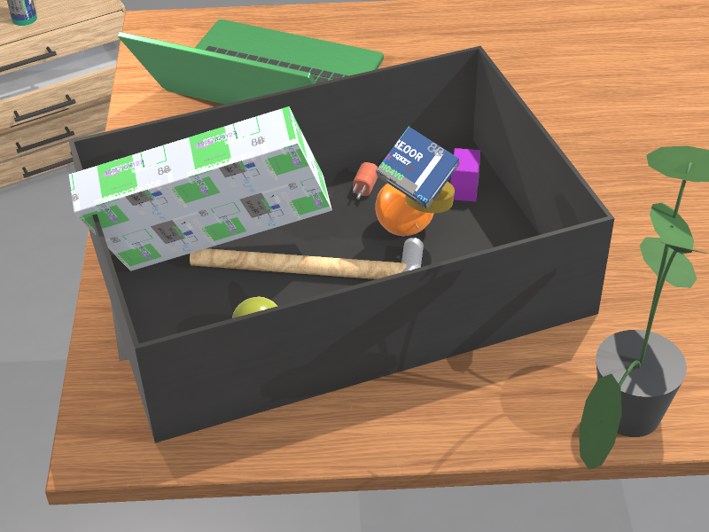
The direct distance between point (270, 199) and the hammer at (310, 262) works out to 12 centimeters.
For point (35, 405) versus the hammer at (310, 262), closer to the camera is the hammer at (310, 262).
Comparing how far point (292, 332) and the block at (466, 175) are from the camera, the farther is the block at (466, 175).
